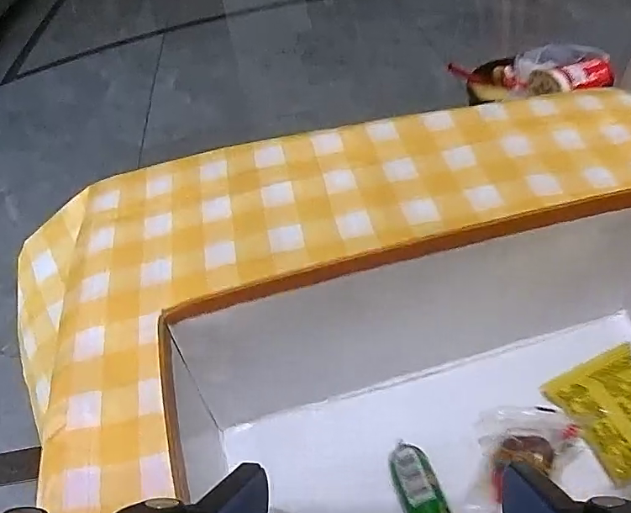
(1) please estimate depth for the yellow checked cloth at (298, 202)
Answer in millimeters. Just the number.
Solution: 543
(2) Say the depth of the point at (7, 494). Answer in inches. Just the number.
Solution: 32.3
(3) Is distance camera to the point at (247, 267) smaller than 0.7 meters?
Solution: yes
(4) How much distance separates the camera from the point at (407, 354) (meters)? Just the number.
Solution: 0.375
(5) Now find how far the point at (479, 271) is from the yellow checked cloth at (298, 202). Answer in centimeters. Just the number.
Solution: 23.5
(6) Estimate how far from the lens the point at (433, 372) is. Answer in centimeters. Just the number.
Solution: 39.0
